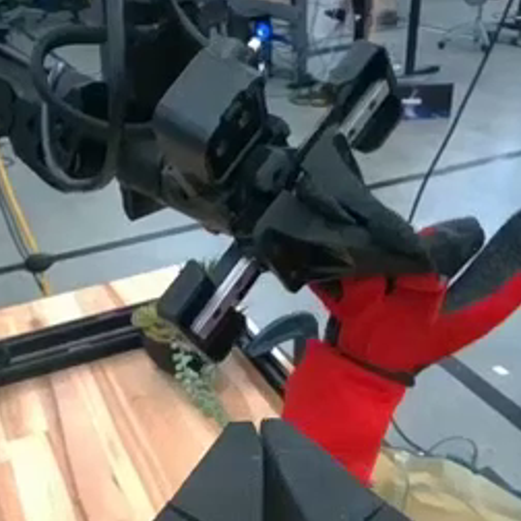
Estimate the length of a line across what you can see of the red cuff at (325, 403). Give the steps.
Actual span ≈ 6.1 cm
Edges: (288, 384), (384, 434)
Span in the image = √((384 − 288)² + (434 − 384)²) = 108 px
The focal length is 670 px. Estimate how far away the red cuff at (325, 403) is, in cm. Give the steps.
Depth = focal length × actual span ÷ span in the image = 670 × 6.1 ÷ 108 = 37.8 cm
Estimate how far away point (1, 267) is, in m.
2.96
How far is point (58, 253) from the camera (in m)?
3.11
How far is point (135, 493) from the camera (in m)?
0.64
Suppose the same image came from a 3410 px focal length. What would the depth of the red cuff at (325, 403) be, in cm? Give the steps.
Depth = focal length × actual span ÷ span in the image = 3410 × 6.1 ÷ 108 = 192.6 cm
